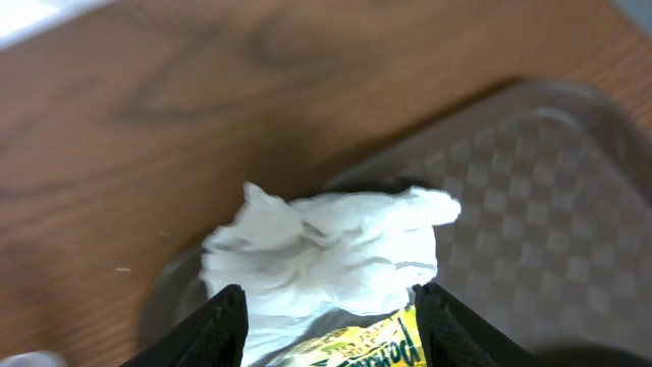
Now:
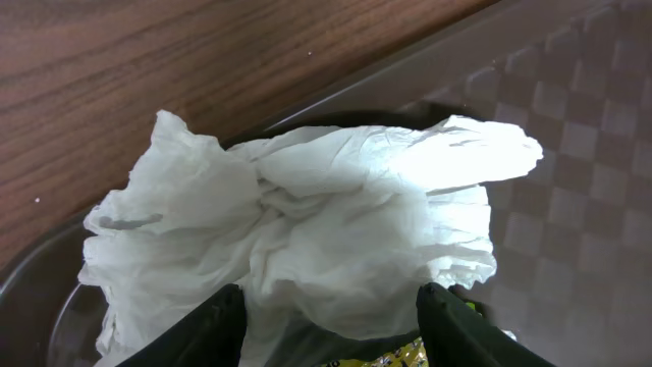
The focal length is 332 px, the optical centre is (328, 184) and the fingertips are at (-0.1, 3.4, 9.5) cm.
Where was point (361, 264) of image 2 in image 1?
[361, 273]
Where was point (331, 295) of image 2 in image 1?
[345, 290]
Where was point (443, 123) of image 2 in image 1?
[407, 191]
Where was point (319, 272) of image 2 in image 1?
[338, 277]
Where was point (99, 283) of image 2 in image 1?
[210, 279]
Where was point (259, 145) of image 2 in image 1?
[304, 203]
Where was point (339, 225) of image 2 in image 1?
[349, 251]
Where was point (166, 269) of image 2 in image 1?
[250, 273]
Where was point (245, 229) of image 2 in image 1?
[294, 252]
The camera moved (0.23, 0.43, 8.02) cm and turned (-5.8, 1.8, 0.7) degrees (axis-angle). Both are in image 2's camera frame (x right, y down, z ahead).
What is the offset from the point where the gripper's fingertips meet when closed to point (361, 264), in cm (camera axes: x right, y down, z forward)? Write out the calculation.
Match in image 1: (361, 273)
Lens distortion: small
Corrected for the turn = (361, 273) rotated by (5.8, -1.8, -0.7) degrees = (351, 237)
Shift in y = 237 - 264 = -27 px
Pixels from centre = 237 - 184 = 53 px
Depth = (focal length × move down - pixels from centre × move ahead) / shift = (332 × 0.43 - 53 × 8.02) / (-27) = (142.76 - 425.06) / (-27) = -282.3 / (-27) = 10.5 cm
Right of the camera = (x - centre x) × depth / focal length = (361 - 328) × 10.5 / 332 = 1.0 cm
Down from the camera = (y - centre y) × depth / focal length = (264 - 184) × 10.5 / 332 = 2.5 cm
Offset = (right, down, depth) - fingertips = (1.0, 2.5, 10.5) - (-0.1, 3.4, 9.5) = (1.1, -0.9, 1.0) cm
Between the fingers? maybe
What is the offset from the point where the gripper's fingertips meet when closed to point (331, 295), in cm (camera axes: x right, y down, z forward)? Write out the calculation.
Match in image 1: (345, 290)
Lens distortion: small
Corrected for the turn = (345, 290) rotated by (5.8, -1.8, -0.7) degrees = (335, 254)
Shift in y = 254 - 295 = -41 px
Pixels from centre = 254 - 184 = 70 px
Depth = (focal length × move down - pixels from centre × move ahead) / shift = (332 × 0.43 - 70 × 8.02) / (-41) = (142.76 - 561.4) / (-41) = -418.64 / (-41) = 10.2 cm
Right of the camera = (x - centre x) × depth / focal length = (331 - 328) × 10.2 / 332 = 0.1 cm
Down from the camera = (y - centre y) × depth / focal length = (295 - 184) × 10.2 / 332 = 3.4 cm
Offset = (right, down, depth) - fingertips = (0.1, 3.4, 10.2) - (-0.1, 3.4, 9.5) = (0.2, 0.0, 0.7) cm
Between the fingers? maybe
